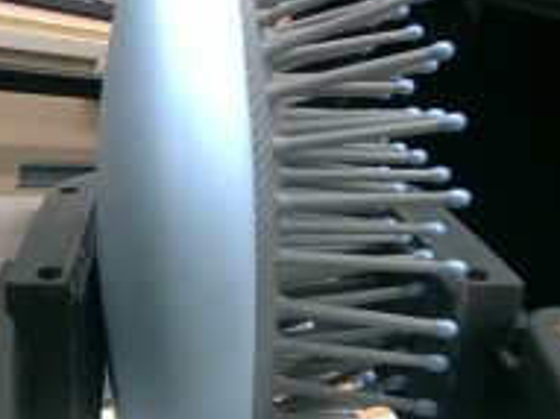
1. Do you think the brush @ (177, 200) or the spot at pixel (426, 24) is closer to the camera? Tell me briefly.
The brush @ (177, 200) is closer.
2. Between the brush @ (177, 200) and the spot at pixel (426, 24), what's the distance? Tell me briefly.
Roughly 59.1 inches.
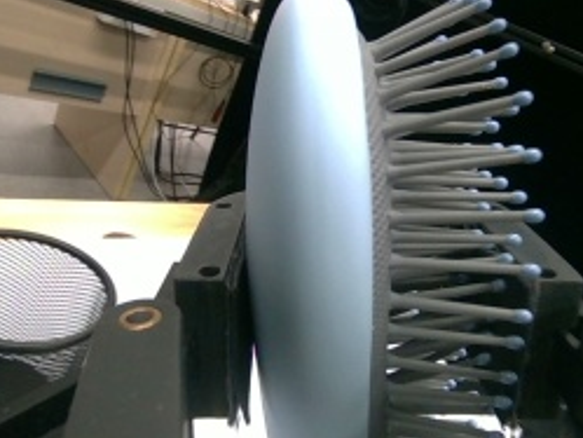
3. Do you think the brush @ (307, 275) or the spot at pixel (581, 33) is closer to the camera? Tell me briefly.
The brush @ (307, 275) is closer.
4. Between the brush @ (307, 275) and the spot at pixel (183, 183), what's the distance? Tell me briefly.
Roughly 78.6 inches.
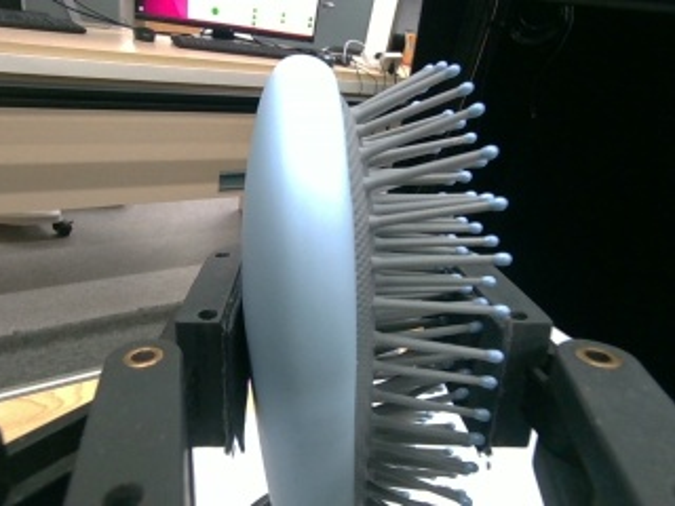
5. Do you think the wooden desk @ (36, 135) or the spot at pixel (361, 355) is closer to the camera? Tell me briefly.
The spot at pixel (361, 355) is closer.
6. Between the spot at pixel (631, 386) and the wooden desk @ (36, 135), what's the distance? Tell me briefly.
Roughly 50.7 inches.
